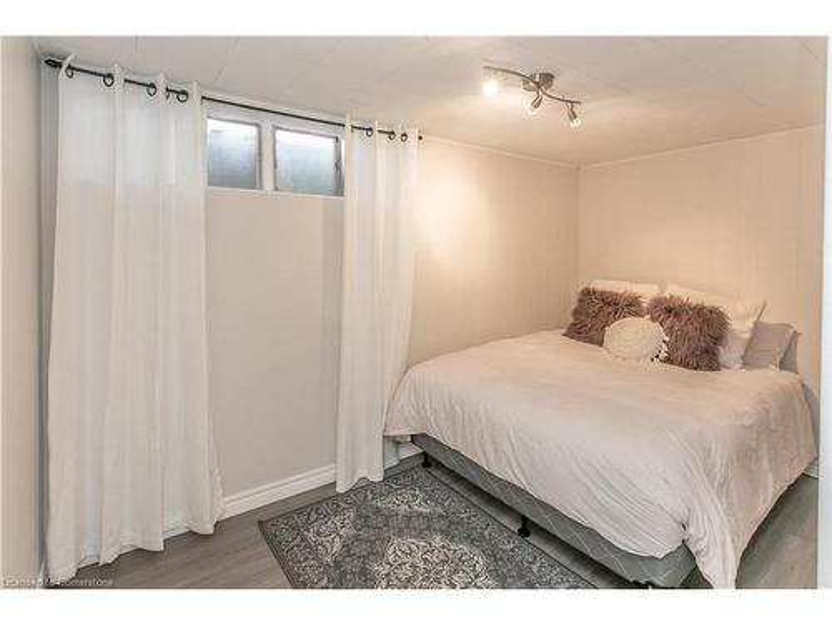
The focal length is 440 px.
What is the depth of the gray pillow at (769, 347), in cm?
273.2
